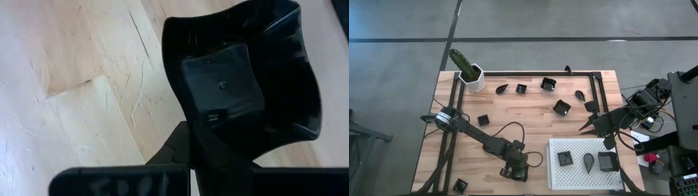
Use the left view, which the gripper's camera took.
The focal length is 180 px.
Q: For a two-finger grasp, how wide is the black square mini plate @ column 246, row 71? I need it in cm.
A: 4.9 cm.
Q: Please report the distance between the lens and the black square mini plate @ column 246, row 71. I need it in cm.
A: 13.2 cm.
